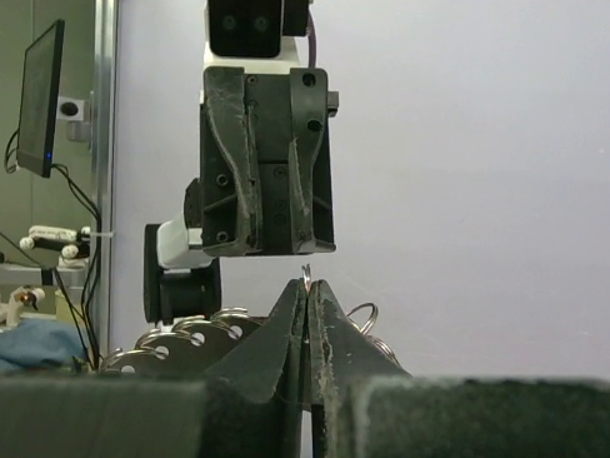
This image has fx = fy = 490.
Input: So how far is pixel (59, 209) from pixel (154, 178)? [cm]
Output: I'd say 193.9 centimeters.
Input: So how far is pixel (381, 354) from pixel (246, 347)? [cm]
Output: I'd say 2.5 centimeters.
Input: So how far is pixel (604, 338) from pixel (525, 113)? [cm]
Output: I'd say 40.7 centimeters.
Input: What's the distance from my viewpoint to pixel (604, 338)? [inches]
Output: The depth is 32.3 inches.
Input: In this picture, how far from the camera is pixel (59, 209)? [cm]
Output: Roughly 248.3 centimeters from the viewpoint.
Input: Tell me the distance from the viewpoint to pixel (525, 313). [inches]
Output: About 32.4 inches.
